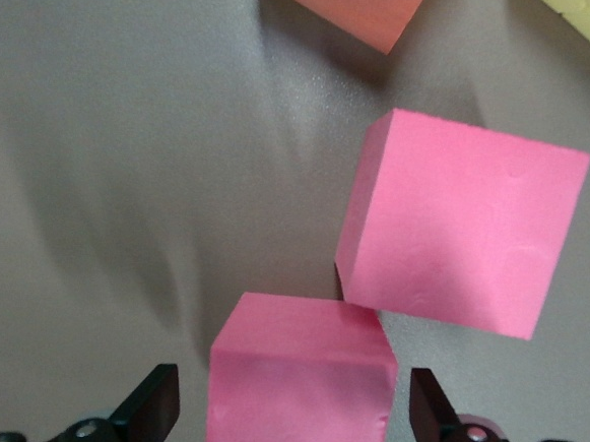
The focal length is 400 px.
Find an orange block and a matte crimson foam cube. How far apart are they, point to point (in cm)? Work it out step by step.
Orange block: pixel (376, 16), depth ≈ 13.5 cm
Matte crimson foam cube: pixel (460, 211), depth ≈ 11.6 cm
Gap in the image plane ≈ 7.2 cm
Depth gap = 13.5 − 11.6 = 1.9 cm
Straight-line distance = √(gap in the image plane² + depth gap²) = √(7.2² + 1.9²) = 7.4 cm
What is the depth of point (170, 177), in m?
0.171
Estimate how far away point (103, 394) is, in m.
0.187
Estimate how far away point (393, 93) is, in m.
0.167
